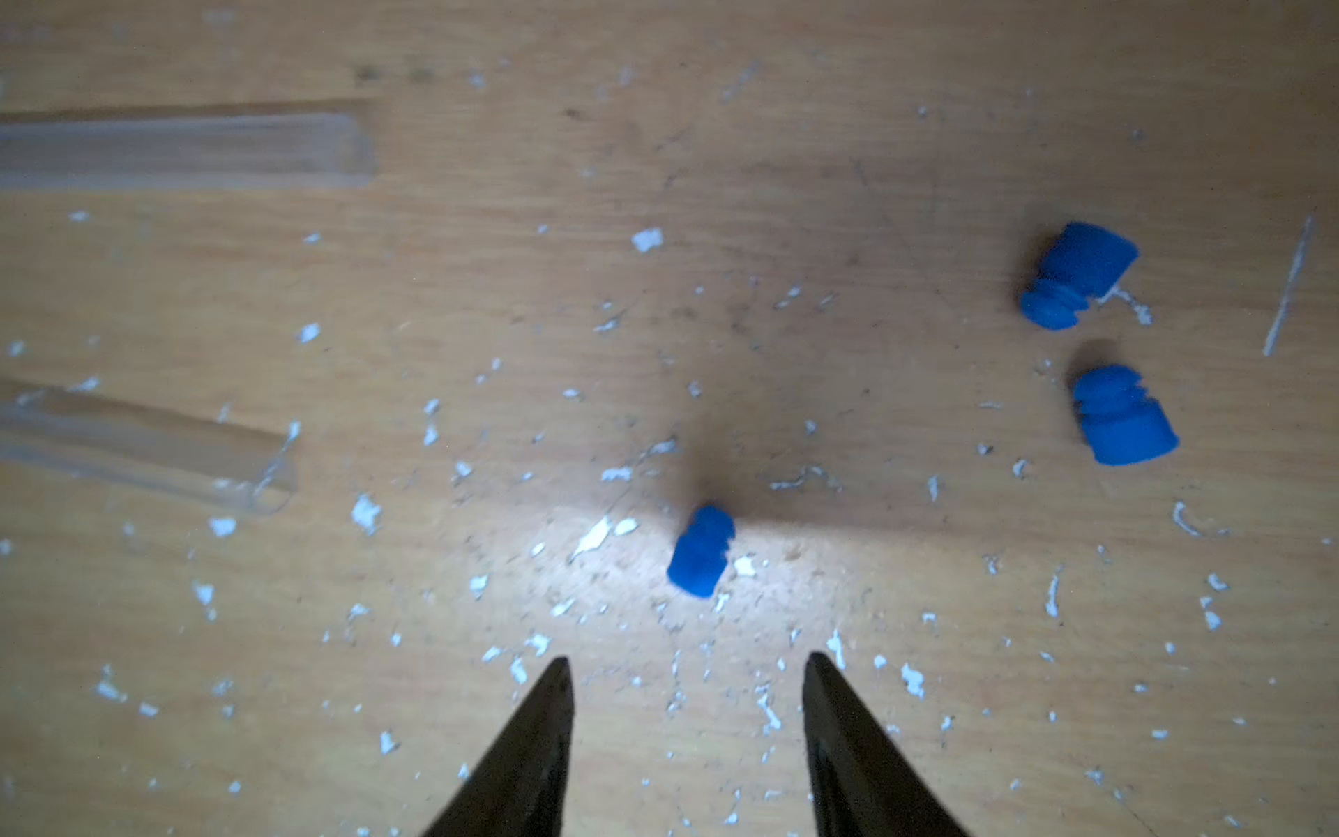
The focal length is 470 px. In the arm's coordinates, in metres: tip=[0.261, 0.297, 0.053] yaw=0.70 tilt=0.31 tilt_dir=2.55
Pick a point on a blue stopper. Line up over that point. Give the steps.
Blue stopper: at (700, 551)
Spot straight below the gripper: (691, 594)
Error right in the image ≈ 0.002 m
Error up in the image ≈ 0.010 m
Image right, in the arm's axes = (cos(yaw), sin(yaw)) = (cos(0.70), sin(0.70)) = (0.765, 0.644)
Image up, in the arm's axes = (-sin(yaw), cos(yaw)) = (-0.644, 0.765)
Move = error right · image right + error up · image up = 0.002 · (0.765, 0.644) + 0.010 · (-0.644, 0.765) = (-0.005, 0.009) m
Goal = tip + move = (0.261, 0.297) + (-0.005, 0.009) = (0.256, 0.306) m
Length of the move = √((-0.005)² + 0.009²) = 0.010 m
Lined up before the move (within 0.02 m)? 0.010 < 0.02, so yes
